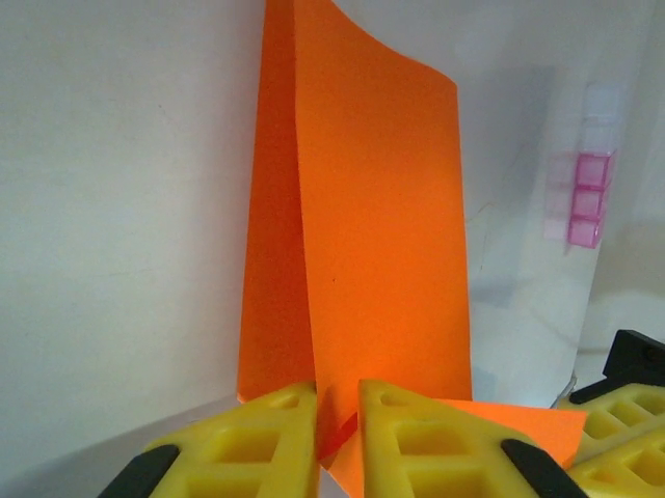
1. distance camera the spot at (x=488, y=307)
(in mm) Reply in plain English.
I'd estimate 243 mm.
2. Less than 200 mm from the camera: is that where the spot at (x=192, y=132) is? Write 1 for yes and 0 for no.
1
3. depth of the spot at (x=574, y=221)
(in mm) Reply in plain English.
It's 371 mm away.
